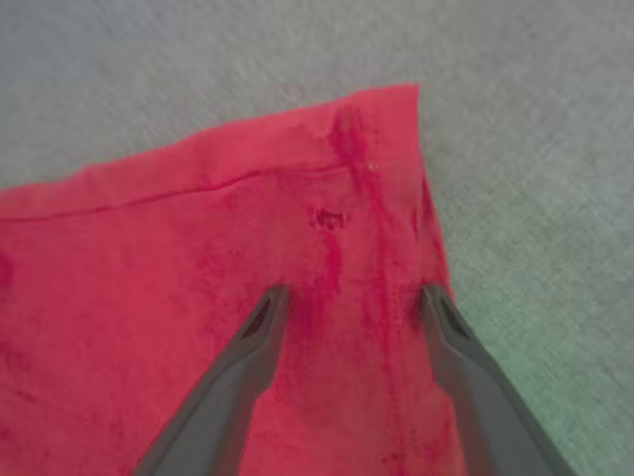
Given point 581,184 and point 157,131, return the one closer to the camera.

Point 581,184

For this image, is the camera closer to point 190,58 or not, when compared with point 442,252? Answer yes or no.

No

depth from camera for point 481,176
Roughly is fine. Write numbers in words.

Ten centimetres

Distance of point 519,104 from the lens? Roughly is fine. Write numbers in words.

Ten centimetres

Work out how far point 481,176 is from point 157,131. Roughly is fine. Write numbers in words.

Twelve centimetres

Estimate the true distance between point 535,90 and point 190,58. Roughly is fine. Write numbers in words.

Twelve centimetres

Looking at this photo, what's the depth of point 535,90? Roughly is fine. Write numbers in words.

Ten centimetres

